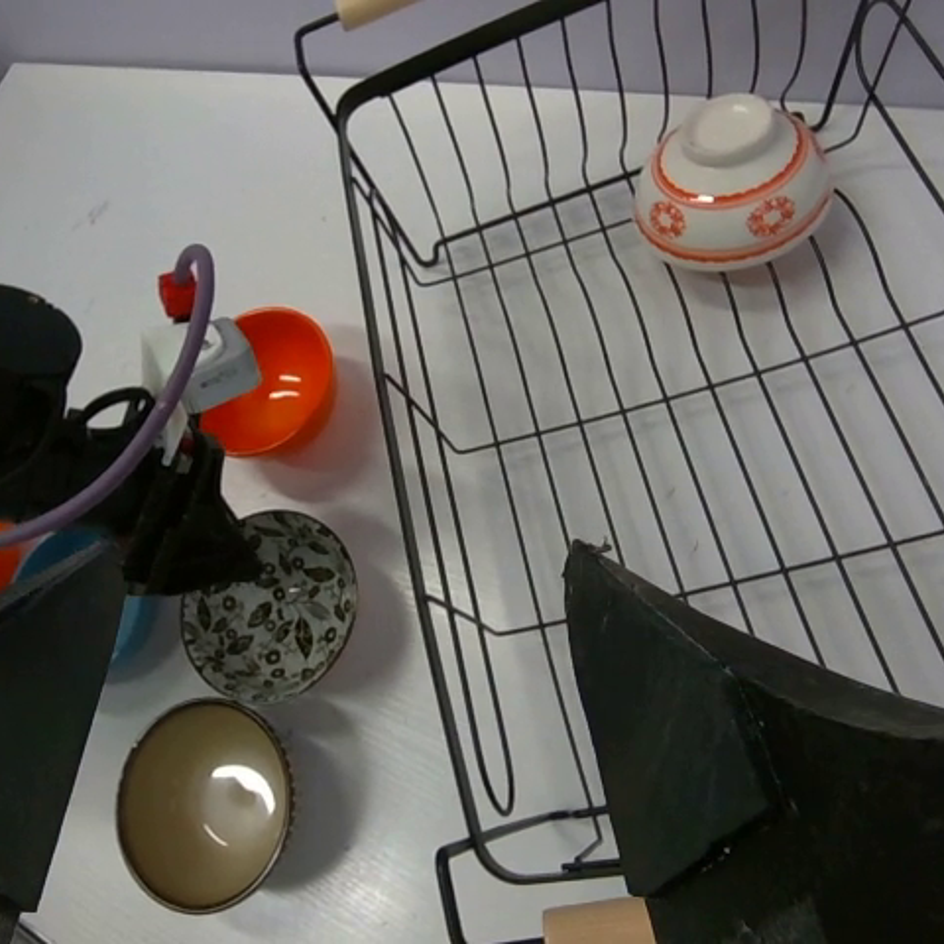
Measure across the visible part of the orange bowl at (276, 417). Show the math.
Actual size ≈ 10.5 cm
Opposite edges: (251, 456), (301, 313)
Size in pixels = √((301 − 251)² + (456 − 313)²) = 151 px
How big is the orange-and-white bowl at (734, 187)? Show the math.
Actual size ≈ 9.8 cm
Opposite edges: (673, 132), (789, 248)
Size in pixels = √((789 − 673)² + (248 − 132)²) = 164 px
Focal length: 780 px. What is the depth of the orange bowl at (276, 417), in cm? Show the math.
Distance = focal length × actual size ÷ size in pixels = 780 × 10.5 ÷ 151 = 54.2 cm
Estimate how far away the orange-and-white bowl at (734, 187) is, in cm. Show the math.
Distance = focal length × actual size ÷ size in pixels = 780 × 9.8 ÷ 164 = 46.6 cm
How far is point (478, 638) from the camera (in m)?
0.47
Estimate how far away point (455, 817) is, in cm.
43.9
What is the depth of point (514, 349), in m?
0.53
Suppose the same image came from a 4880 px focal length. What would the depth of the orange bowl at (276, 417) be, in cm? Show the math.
Distance = focal length × actual size ÷ size in pixels = 4880 × 10.5 ÷ 151 = 339.3 cm
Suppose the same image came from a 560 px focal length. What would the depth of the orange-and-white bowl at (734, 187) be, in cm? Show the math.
Distance = focal length × actual size ÷ size in pixels = 560 × 9.8 ÷ 164 = 33.5 cm
